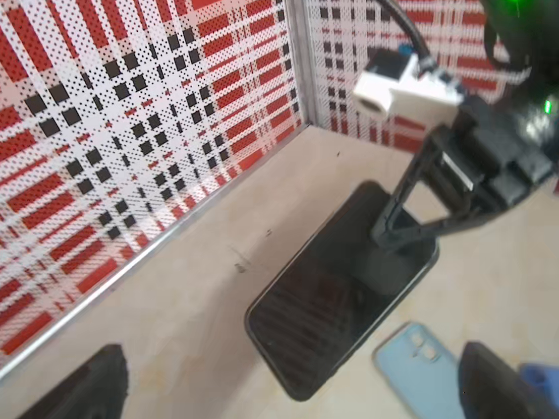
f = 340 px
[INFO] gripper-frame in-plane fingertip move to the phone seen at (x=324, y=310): right by 26 millimeters, then down by 112 millimeters
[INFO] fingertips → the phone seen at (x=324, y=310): 166 millimeters
